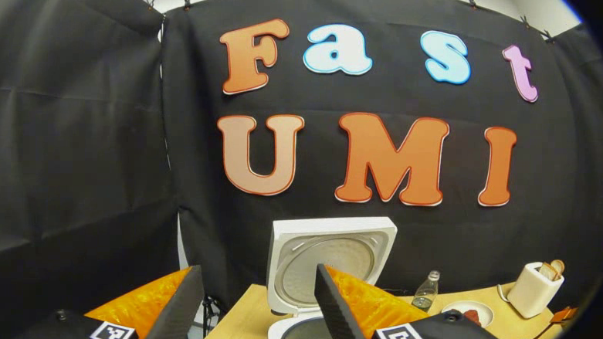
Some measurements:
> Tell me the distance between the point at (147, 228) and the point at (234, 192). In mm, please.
362 millimeters
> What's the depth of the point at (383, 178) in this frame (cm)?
74.2 centimeters
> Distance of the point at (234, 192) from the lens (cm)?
90.4 centimeters
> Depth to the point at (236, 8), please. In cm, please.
81.3 centimeters
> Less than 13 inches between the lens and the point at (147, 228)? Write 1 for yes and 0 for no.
0
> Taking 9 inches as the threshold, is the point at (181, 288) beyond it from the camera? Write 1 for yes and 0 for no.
0
